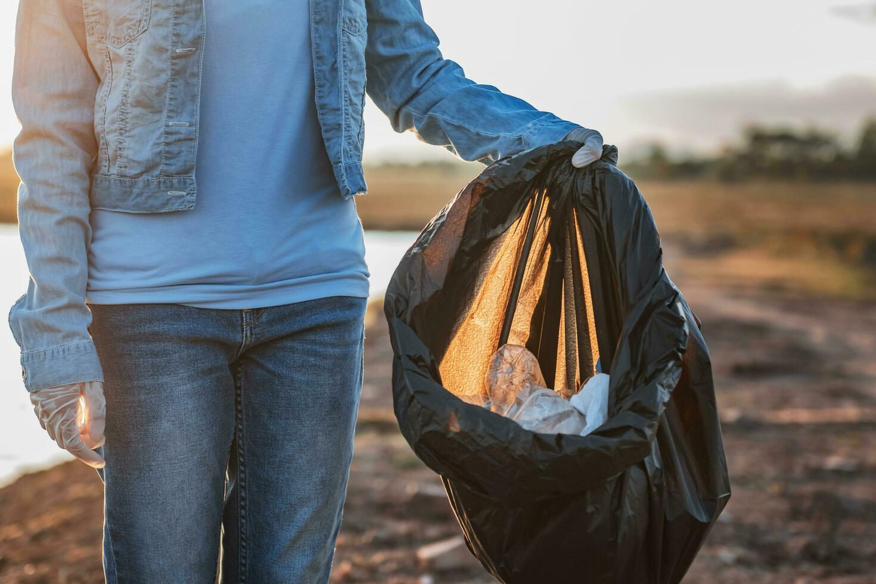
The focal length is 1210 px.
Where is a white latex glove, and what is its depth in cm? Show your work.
Location: (74, 418)
Endpoints: (54, 387), (102, 466)
Apparent size = √((102 − 54)² + (466 − 387)²) = 92 px
Actual size ≈ 12.0 cm
Depth = focal length × actual size ÷ apparent size = 1210 × 12.0 ÷ 92 = 157.8 cm
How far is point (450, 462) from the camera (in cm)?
151.1
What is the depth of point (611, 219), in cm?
162.8
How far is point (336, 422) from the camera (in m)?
1.757
